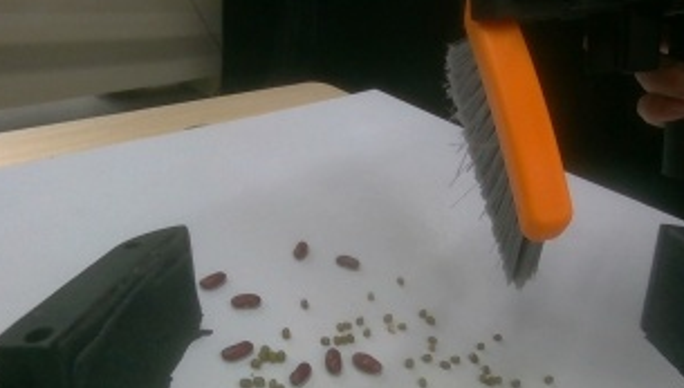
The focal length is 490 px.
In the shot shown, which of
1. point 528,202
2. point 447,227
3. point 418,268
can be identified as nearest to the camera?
point 528,202

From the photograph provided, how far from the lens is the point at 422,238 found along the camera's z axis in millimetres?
365

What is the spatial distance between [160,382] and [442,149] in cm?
47.2

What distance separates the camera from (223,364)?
9.51 inches

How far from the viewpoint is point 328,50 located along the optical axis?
1382mm

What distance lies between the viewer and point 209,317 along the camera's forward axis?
0.267 m

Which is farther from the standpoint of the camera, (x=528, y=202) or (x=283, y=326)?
(x=283, y=326)

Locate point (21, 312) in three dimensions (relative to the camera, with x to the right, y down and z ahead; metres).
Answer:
(-0.162, 0.060, 0.253)

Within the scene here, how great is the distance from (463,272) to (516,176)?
0.152m

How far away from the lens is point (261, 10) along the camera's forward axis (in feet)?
4.801

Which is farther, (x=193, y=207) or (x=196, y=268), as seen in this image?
(x=193, y=207)

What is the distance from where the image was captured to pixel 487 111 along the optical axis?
0.231 m

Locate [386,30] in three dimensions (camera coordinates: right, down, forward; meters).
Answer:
(0.107, -0.382, 1.148)

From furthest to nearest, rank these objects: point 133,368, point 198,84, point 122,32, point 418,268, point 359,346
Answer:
1. point 198,84
2. point 122,32
3. point 418,268
4. point 359,346
5. point 133,368

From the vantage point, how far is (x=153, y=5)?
148.2 centimetres

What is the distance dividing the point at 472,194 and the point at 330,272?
18.7 cm

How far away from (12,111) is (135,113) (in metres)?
1.073

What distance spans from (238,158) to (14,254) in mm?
186

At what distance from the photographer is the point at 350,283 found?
1.008 feet

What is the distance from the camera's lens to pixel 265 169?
1.380 feet

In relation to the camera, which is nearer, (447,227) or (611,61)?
(611,61)

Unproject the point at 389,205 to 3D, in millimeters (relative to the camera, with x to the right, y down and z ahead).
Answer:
(39, 10, 400)

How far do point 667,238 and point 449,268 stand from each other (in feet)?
0.854
